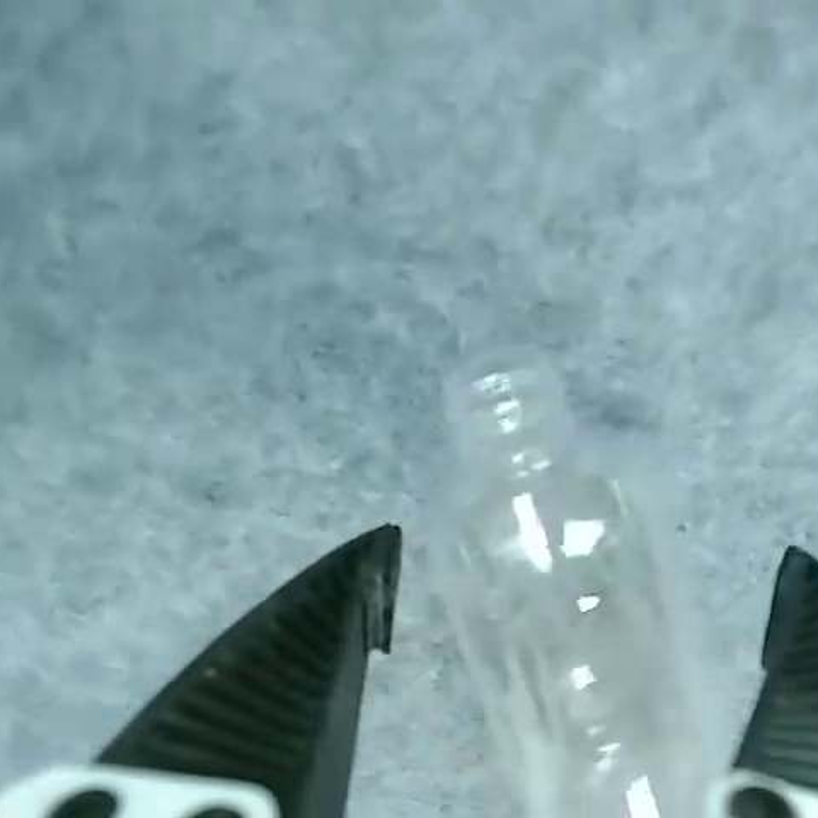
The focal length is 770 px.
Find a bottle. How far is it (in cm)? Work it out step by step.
Position in the image: (561, 597)
Edge pixels: (455, 637), (668, 560)
Size in pixels = √((668 - 455)² + (637 - 560)²) = 226 px
Actual size ≈ 4.8 cm
Depth = focal length × actual size / size in pixels = 770 × 4.8 / 226 = 16.4 cm
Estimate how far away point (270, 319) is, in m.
0.14
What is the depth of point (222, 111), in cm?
12.6
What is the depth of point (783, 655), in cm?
9.6
